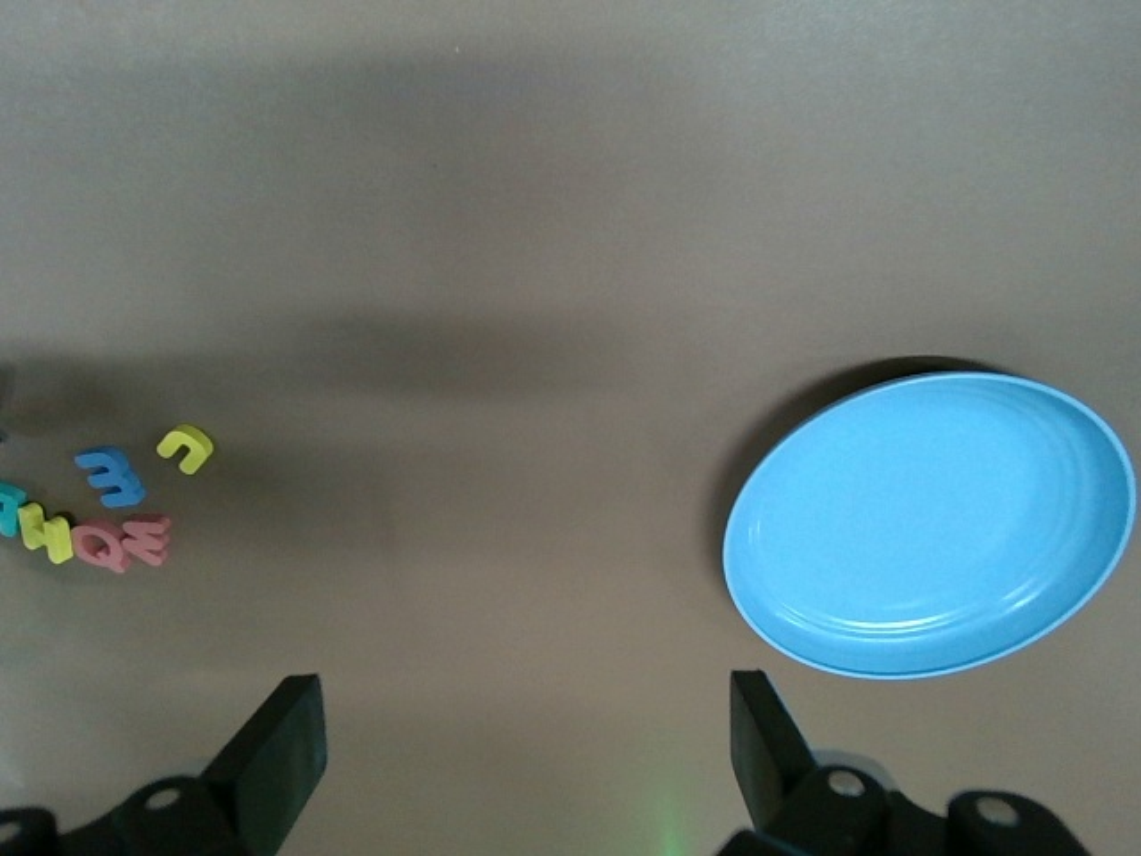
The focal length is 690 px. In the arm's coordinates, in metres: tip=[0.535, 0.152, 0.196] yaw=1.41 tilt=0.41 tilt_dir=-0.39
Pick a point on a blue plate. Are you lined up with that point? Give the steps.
Blue plate: at (945, 512)
Where the gripper would land: (587, 351)
Gap right in the picture ≈ 0.189 m
Gap up in the picture ≈ -0.087 m
Picture right, in the arm's axes = (cos(yaw), sin(yaw)) = (cos(1.41), sin(1.41)) = (0.160, 0.987)
Picture up, in the arm's axes = (-sin(yaw), cos(yaw)) = (-0.987, 0.160)
Move = gap right × picture right + gap up × picture up = 0.189 × (0.160, 0.987) + (-0.087) × (-0.987, 0.160) = (0.116, 0.173) m
New position = tip + move = (0.535, 0.152) + (0.116, 0.173) = (0.651, 0.325) m
Length of the move = √(0.116² + 0.173²) = 0.208 m
Lined up (within 0.02 m)? 0.208 ≥ 0.02, so no
